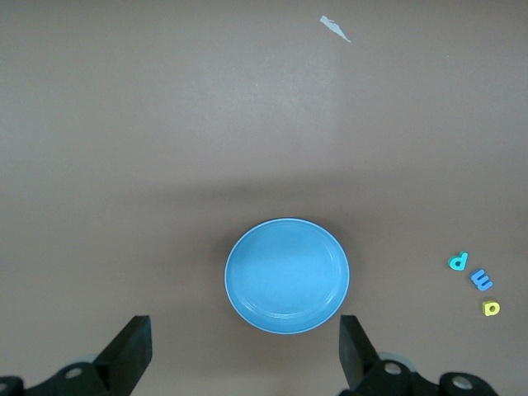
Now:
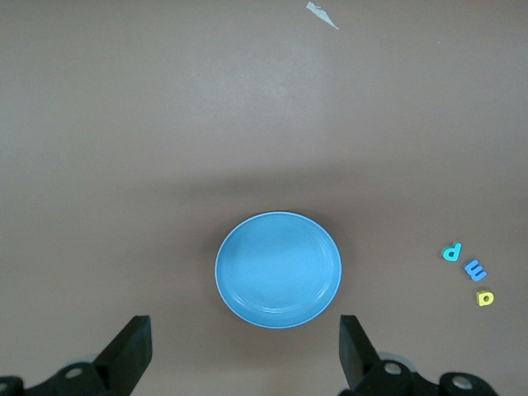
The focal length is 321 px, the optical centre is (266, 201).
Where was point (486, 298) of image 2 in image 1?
[492, 308]
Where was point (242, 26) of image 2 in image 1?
[257, 38]
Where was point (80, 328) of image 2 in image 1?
[89, 330]
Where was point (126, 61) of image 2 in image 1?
[144, 69]
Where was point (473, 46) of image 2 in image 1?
[481, 61]
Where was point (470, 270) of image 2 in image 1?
[476, 279]
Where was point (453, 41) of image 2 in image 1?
[461, 56]
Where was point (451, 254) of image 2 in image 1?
[458, 263]
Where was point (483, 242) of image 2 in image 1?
[489, 252]
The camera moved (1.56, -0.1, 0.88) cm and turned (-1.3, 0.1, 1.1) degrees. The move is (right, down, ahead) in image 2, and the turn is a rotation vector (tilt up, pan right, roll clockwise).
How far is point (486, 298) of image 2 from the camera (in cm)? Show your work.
In image 1: (492, 308)
Lens distortion: small
With the camera's turn undone = (492, 308) rotated by (1.3, -0.1, -1.1) degrees = (491, 296)
Parallax in x = 491 - 486 = 5 px, too small to triangulate
Depth ≈ 54.2 cm
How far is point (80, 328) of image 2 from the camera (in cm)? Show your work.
In image 1: (89, 330)
Lens distortion: small
With the camera's turn undone = (89, 330) rotated by (1.3, -0.1, -1.1) degrees = (92, 325)
Parallax in x = 92 - 80 = 12 px
Pixels from centre = 92 - 266 = -174 px
Depth = (focal length · move right - pixels from centre · move ahead) / parallax = (321 · 1.56 - (-174) · 0.88) / 12 = (500.76 - (-153.12)) / 12 = 653.88 / 12 = 54.5 cm
